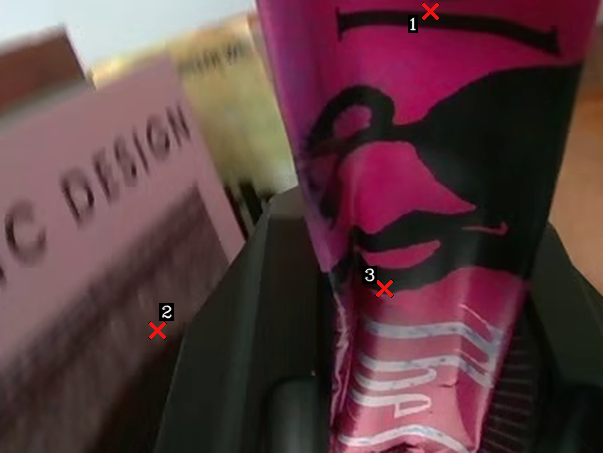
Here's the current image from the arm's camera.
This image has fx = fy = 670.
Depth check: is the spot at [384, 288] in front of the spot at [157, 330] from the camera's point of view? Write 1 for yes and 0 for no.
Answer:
1
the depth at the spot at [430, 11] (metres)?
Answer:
0.054 meters
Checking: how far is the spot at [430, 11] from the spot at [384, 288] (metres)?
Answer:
0.025 meters
